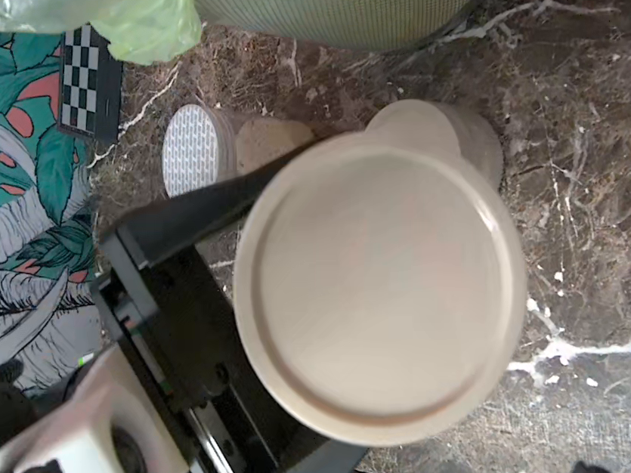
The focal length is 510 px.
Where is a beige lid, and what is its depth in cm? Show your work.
Position in the image: (378, 258)
Opposite edges: (338, 438), (417, 149)
Size in the image = √((417 - 338)² + (438 - 149)²) = 300 px
Physical size ≈ 7.7 cm
Distance = focal length · physical size / size in the image = 510 · 7.7 / 300 = 13.1 cm
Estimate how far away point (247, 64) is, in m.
0.550
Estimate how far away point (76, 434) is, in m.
0.117
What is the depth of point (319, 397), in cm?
14.4
